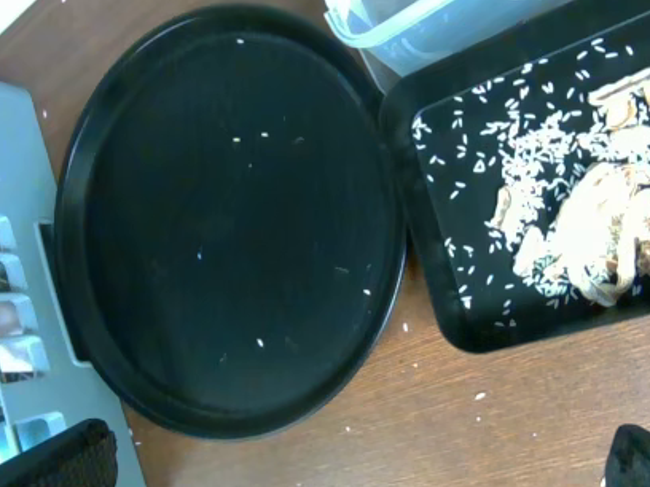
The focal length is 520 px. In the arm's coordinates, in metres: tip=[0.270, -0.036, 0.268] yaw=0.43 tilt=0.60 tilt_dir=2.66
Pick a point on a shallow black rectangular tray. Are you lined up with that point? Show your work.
Shallow black rectangular tray: pixel (638, 13)
Going straight down, the gripper lands at: (520, 326)
Error right in the image ≈ 0.073 m
Error up in the image ≈ 0.198 m
Image right, in the arm's axes = (cos(yaw), sin(yaw)) = (cos(0.43), sin(0.43)) = (0.909, 0.417)
Image up, in the arm's axes = (-sin(yaw), cos(yaw)) = (-0.417, 0.909)
Move = error right * image right + error up * image up = 0.073 * (0.909, 0.417) + 0.198 * (-0.417, 0.909) = (-0.016, 0.210) m
Goal = tip + move = (0.270, -0.036) + (-0.016, 0.210) = (0.254, 0.174) m
Length of the move = sqrt((-0.016)^2 + 0.210^2) = 0.211 m
Lined up (within 0.02 m)? 0.211 >= 0.02, so no
